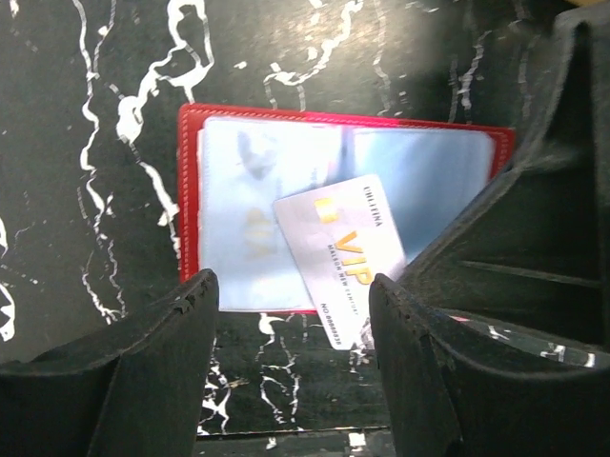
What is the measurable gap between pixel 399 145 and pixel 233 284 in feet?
0.351

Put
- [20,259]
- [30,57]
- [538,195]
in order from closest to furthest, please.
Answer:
[538,195] → [30,57] → [20,259]

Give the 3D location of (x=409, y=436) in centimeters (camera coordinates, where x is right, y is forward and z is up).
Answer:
(2.4, 9.5, -4.8)

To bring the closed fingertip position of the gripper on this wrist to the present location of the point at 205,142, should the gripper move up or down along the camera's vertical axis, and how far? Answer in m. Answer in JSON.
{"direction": "up", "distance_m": 0.058}

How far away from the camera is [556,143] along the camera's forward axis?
11.7cm

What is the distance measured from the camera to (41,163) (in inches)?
7.54

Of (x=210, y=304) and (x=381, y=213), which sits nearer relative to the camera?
(x=210, y=304)

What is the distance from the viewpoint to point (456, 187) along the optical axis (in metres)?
0.199

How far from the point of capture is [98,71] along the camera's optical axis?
0.596ft

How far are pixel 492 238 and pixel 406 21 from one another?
106mm

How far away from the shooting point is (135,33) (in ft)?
0.585

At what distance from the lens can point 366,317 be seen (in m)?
0.221

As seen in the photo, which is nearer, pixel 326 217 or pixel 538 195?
pixel 538 195

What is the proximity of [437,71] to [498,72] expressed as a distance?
0.029 m

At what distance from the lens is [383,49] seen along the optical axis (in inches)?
7.38

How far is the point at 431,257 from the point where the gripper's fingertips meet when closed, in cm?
5.6

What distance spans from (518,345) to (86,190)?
0.251 meters

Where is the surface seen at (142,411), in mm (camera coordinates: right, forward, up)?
(-31, 77, -35)

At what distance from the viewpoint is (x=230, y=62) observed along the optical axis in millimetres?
185

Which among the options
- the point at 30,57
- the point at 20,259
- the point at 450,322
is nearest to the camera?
the point at 450,322

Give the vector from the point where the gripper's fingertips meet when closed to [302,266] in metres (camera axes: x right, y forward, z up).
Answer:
(0.004, 0.060, 0.000)

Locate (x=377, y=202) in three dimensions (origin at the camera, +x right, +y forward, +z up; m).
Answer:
(0.035, 0.198, 0.012)

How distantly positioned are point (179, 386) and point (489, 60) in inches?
7.45

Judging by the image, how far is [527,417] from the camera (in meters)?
0.050

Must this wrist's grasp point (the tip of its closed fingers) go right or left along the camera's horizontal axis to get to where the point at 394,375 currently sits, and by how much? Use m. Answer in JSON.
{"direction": "right", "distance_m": 0.028}

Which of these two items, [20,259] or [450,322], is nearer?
[450,322]

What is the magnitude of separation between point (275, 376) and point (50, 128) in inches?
6.82
